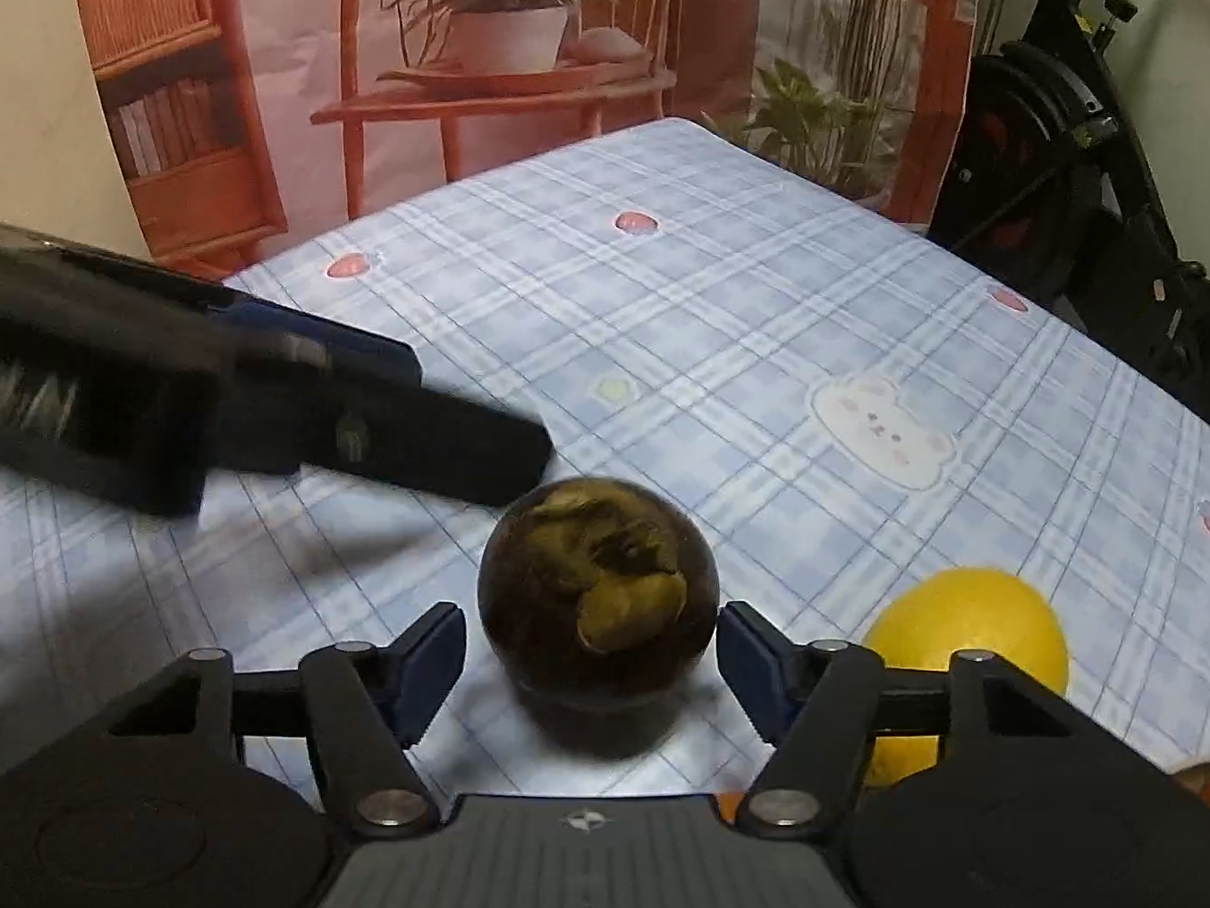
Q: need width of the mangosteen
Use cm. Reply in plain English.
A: The width across the mangosteen works out to 5 cm.
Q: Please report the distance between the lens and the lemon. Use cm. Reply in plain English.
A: The z-distance from the camera to the lemon is 12 cm.
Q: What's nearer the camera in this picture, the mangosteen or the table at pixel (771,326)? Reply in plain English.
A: The mangosteen and the table differ in depth, and the closer of them is the mangosteen.
